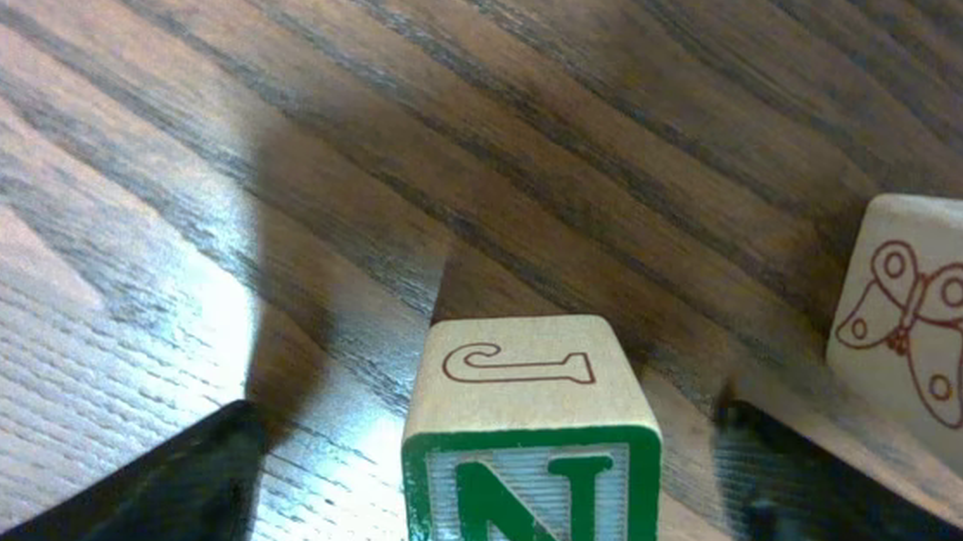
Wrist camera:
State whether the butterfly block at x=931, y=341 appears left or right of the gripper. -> Right
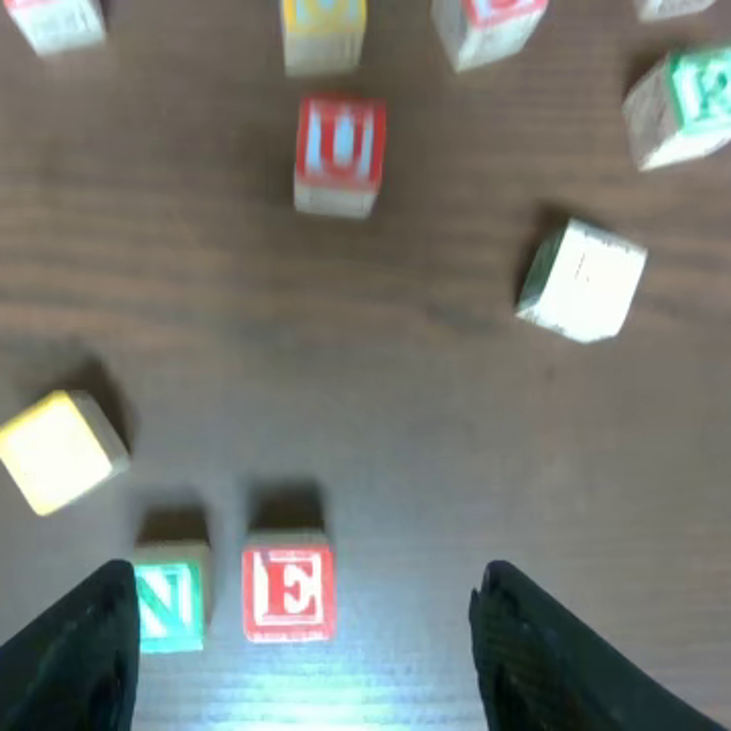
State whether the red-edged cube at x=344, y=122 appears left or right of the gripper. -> Right
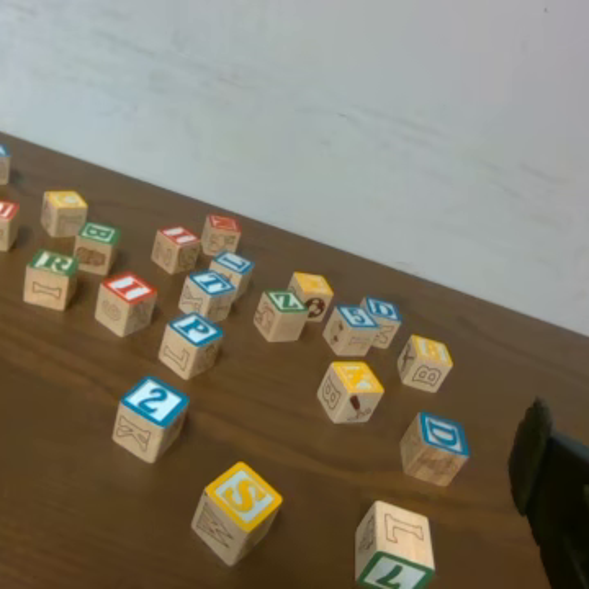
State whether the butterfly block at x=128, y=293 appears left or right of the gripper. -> Left
